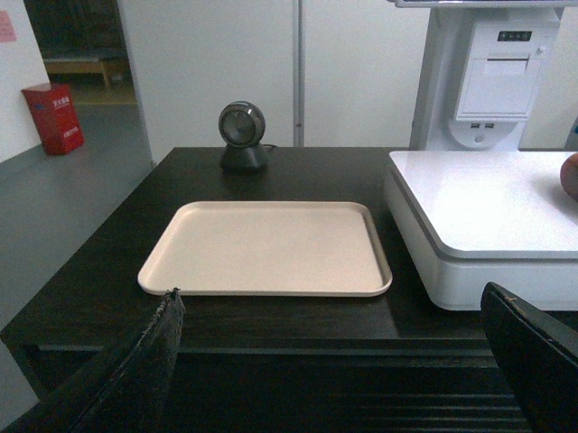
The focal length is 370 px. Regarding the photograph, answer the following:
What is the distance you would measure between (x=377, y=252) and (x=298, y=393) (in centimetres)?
20.3

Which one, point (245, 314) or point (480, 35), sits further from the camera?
point (480, 35)

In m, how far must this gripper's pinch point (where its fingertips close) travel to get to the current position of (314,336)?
0.29

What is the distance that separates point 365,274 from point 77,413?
15.92 inches

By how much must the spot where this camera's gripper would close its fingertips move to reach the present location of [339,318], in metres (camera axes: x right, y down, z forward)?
(0.035, 0.080, 0.290)

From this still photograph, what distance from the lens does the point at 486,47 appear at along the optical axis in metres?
0.54

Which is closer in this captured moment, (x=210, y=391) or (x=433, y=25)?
(x=210, y=391)

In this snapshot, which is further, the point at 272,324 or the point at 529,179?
the point at 529,179

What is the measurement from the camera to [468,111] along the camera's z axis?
587mm

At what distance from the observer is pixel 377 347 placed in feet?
1.20

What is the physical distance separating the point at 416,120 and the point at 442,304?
0.43m

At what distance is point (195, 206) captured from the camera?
0.59 metres

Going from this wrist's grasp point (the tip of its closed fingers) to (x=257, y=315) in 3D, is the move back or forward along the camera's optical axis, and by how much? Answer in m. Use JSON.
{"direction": "forward", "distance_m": 0.297}

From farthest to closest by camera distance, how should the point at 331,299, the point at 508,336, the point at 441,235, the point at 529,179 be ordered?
the point at 529,179 → the point at 331,299 → the point at 441,235 → the point at 508,336

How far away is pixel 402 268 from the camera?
1.505 ft

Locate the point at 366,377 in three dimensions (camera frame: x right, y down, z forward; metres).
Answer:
(0.071, 0.161, 0.378)

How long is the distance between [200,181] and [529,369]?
672 millimetres

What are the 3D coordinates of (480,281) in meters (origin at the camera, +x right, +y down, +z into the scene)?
(0.180, 0.058, 0.356)

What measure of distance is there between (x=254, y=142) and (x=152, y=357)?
67.3 cm

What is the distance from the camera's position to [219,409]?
40.4 centimetres

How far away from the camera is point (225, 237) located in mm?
524

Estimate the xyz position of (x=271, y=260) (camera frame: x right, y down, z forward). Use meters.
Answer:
(-0.035, 0.048, 0.476)

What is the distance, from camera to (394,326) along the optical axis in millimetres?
381

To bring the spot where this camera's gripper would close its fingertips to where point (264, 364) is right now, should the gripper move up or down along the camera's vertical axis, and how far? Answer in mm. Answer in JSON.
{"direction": "down", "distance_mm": 125}

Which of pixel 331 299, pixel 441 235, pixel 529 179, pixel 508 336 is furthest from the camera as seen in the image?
pixel 529 179

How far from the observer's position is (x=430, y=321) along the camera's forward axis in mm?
384
